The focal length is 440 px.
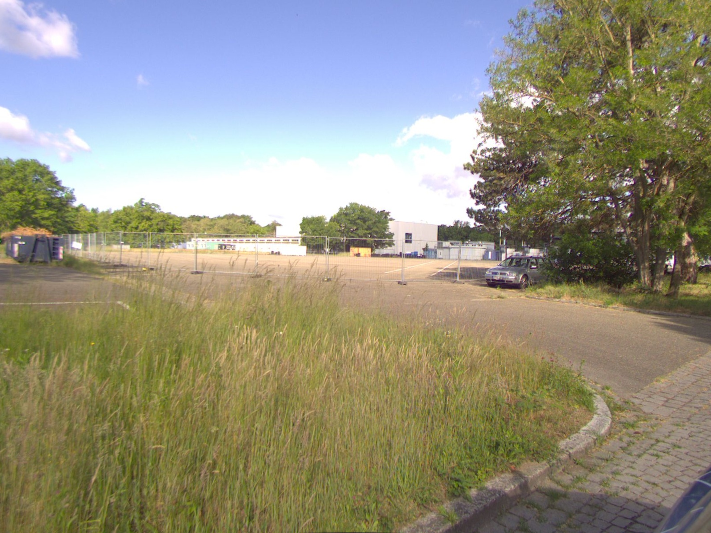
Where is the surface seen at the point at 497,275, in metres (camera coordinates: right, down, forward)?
(6.33, 0.38, 19.64)

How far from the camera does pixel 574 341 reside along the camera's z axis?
306 inches

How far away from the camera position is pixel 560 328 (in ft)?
29.3

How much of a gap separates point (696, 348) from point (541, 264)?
1311 cm

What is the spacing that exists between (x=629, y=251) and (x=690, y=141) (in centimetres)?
597

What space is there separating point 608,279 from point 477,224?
8.87 m

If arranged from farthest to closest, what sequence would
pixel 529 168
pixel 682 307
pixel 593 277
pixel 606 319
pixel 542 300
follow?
pixel 529 168 → pixel 593 277 → pixel 542 300 → pixel 682 307 → pixel 606 319

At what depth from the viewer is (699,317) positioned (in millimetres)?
11765

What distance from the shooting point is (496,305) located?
1274 cm

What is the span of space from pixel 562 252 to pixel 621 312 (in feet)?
18.7

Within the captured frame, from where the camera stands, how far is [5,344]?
382 cm

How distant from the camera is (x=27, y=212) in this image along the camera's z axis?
6444cm

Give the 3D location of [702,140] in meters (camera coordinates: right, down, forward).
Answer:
(8.65, -3.02, 10.98)

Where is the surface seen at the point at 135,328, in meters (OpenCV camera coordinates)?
(-1.99, 0.54, 3.99)

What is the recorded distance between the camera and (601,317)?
1077 centimetres

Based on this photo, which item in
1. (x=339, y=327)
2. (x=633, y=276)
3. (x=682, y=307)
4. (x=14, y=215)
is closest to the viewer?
(x=339, y=327)

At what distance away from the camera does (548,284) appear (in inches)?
677

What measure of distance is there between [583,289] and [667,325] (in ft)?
17.3

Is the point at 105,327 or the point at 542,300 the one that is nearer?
the point at 105,327

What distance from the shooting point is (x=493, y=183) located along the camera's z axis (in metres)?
23.4

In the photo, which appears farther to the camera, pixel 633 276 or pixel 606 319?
pixel 633 276

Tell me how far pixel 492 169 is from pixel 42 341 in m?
23.9

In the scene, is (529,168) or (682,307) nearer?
(682,307)
